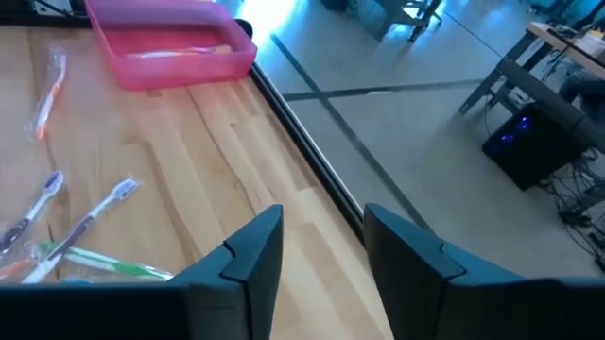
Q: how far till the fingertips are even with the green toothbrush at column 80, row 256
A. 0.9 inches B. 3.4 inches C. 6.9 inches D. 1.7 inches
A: C. 6.9 inches
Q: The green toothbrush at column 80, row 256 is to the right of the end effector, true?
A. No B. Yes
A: A. No
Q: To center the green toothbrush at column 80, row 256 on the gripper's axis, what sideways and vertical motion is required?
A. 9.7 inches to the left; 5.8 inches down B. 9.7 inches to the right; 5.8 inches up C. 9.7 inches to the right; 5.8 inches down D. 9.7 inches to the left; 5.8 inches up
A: A. 9.7 inches to the left; 5.8 inches down
